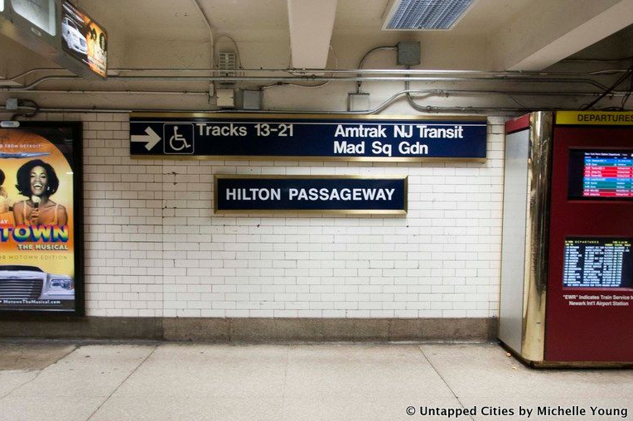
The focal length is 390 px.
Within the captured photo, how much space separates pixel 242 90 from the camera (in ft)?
14.8

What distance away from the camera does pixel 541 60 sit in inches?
159

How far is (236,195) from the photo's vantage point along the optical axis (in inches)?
176

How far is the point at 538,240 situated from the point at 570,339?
1048mm

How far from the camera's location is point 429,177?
14.9 ft

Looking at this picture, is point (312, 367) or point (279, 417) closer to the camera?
point (279, 417)

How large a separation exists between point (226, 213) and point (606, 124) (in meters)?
4.06

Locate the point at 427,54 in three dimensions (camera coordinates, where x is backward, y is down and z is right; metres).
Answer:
(-4.57, -1.83, 1.31)

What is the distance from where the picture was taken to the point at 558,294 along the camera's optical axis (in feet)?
13.0

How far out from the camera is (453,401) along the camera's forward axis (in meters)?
3.35

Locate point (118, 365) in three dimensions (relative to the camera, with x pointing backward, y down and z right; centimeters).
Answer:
(-397, 159, -203)

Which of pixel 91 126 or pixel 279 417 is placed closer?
pixel 279 417

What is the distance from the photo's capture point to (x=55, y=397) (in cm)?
334

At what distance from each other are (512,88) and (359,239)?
8.25ft

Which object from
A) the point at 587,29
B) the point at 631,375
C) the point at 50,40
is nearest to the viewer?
the point at 50,40

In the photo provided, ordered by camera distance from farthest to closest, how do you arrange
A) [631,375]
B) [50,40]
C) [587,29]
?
[631,375] > [587,29] > [50,40]

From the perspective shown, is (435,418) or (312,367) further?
(312,367)

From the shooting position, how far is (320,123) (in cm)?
446

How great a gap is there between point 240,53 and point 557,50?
3310 mm

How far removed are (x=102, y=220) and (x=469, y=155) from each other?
4.33m

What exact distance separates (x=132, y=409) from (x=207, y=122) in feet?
9.63

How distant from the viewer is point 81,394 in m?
3.40

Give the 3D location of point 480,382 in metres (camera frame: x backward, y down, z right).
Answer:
(-3.70, 1.63, 1.56)
